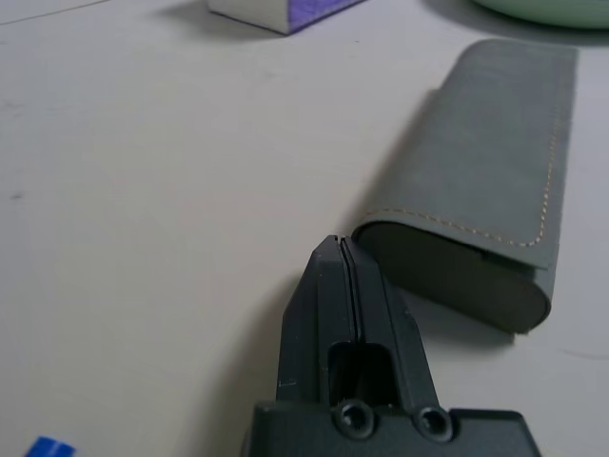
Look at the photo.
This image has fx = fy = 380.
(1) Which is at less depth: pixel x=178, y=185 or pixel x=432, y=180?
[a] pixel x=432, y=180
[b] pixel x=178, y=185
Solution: a
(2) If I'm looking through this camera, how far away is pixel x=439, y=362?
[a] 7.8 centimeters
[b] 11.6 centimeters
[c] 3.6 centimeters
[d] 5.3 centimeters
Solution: b
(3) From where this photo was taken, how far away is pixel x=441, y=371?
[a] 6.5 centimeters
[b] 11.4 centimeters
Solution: b
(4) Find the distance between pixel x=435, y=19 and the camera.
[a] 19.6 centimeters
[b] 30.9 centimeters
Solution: b
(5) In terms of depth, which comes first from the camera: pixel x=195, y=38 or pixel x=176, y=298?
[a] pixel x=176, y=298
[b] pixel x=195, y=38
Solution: a
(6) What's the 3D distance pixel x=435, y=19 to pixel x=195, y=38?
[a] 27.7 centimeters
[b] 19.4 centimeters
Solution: b
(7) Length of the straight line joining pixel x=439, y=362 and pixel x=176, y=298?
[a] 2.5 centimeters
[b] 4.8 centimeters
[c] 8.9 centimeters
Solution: c
